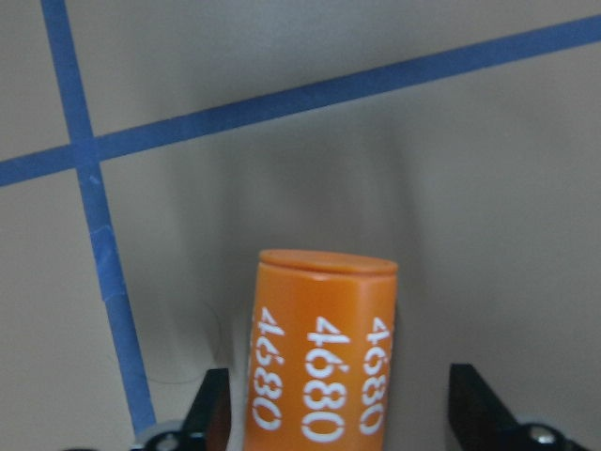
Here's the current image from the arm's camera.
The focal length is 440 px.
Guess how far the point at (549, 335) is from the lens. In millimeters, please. 167 mm
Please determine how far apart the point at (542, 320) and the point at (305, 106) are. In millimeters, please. 123 mm
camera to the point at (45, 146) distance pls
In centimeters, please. 17.6 cm
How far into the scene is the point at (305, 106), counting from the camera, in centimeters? 17.1 cm
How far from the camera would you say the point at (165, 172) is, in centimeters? 17.5 cm
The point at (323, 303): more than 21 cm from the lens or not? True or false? false
